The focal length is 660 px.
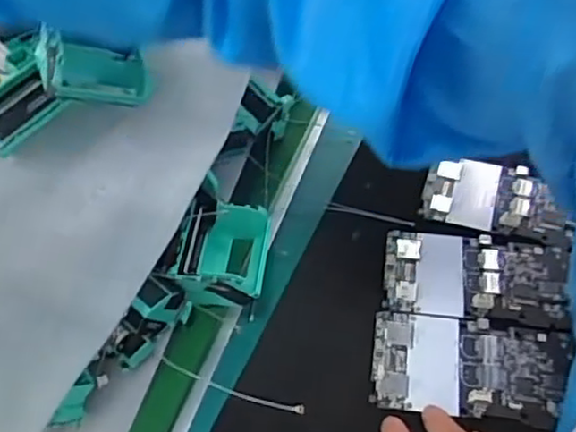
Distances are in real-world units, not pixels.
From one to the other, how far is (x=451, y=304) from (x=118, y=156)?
0.249 m

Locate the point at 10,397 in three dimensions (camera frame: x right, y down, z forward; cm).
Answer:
(-14.4, 9.4, 34.1)

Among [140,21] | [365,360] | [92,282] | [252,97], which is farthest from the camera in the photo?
[252,97]

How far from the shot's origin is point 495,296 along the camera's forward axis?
453 mm

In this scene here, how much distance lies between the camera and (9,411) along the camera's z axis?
0.338 metres

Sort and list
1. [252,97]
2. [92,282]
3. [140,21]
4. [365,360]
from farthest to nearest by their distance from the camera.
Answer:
[252,97] → [365,360] → [92,282] → [140,21]

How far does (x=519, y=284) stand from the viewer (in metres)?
0.462

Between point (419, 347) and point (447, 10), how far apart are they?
0.784 feet

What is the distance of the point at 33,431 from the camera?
0.338 metres

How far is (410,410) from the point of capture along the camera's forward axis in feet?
1.348

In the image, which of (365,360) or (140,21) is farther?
(365,360)

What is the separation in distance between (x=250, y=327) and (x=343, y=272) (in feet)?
0.265

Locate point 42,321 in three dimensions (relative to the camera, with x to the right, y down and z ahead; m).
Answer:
(-0.138, 0.059, 0.371)

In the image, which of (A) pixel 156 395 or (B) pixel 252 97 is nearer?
(A) pixel 156 395

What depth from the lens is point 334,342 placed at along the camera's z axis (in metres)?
0.453

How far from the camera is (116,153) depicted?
451mm

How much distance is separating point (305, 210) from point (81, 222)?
17.4 centimetres

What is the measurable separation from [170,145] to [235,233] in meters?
0.084

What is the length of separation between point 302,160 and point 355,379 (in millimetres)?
179

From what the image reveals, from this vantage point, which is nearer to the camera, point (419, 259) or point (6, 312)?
point (6, 312)

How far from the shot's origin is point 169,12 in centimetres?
35.3

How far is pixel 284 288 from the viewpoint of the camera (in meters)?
0.485

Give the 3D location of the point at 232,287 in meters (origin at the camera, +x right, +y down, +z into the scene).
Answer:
(-0.037, 0.047, 0.439)
